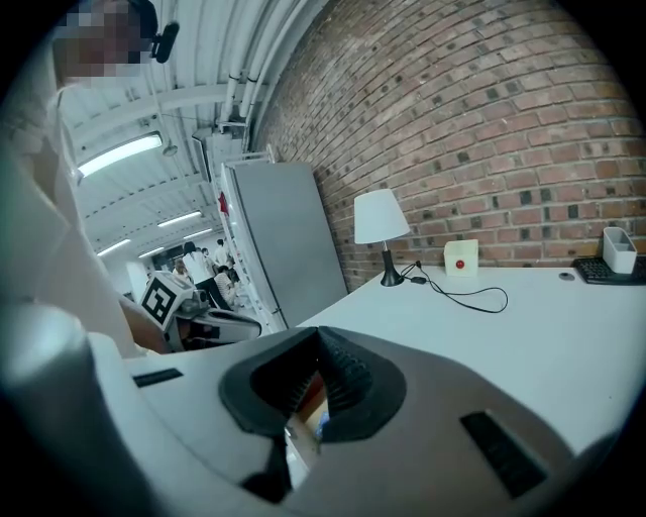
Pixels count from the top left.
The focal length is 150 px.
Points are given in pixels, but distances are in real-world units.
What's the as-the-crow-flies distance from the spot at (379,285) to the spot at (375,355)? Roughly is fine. 59 cm
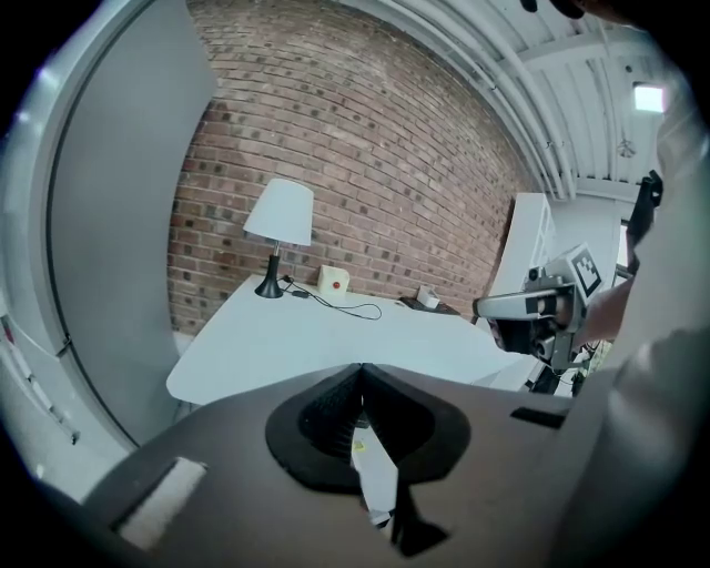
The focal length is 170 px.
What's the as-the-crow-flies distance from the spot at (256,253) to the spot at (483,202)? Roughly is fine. 150 cm
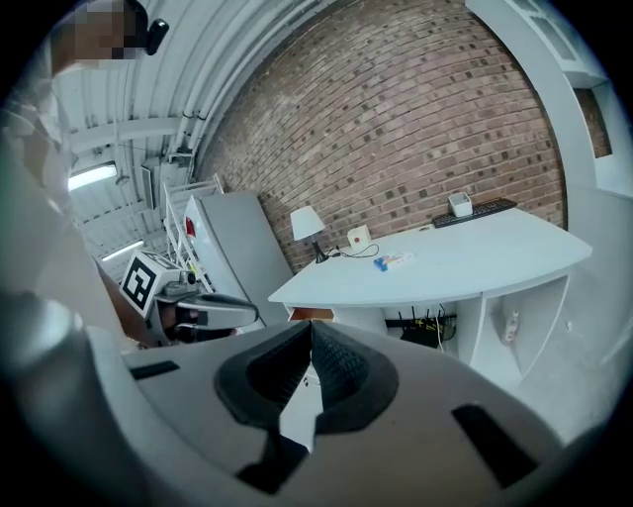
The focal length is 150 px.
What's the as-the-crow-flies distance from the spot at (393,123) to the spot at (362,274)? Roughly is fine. 83 cm
